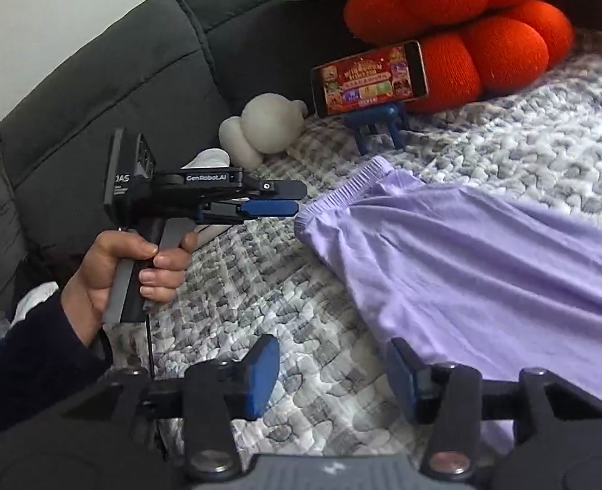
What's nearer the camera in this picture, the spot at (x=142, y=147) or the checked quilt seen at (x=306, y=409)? checked quilt seen at (x=306, y=409)
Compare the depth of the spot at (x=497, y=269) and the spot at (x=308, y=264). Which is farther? spot at (x=308, y=264)
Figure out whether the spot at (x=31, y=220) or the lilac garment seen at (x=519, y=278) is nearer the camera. lilac garment seen at (x=519, y=278)
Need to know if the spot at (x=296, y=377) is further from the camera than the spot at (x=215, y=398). yes
